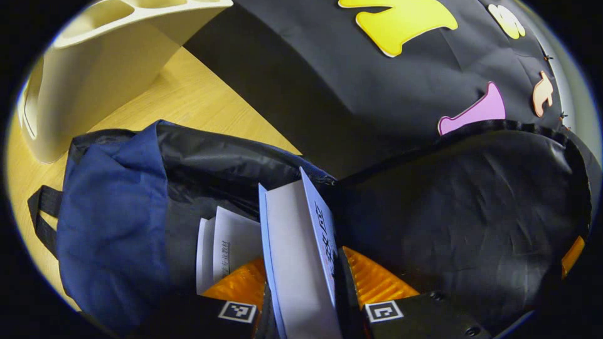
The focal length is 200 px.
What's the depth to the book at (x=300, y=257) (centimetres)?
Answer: 11.0
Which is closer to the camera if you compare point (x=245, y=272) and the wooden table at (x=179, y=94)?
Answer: point (x=245, y=272)
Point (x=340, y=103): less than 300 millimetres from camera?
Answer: no
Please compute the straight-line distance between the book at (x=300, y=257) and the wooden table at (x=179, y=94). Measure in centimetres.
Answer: 33.4
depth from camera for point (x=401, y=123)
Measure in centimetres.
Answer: 44.0
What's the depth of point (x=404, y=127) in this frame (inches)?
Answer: 17.5
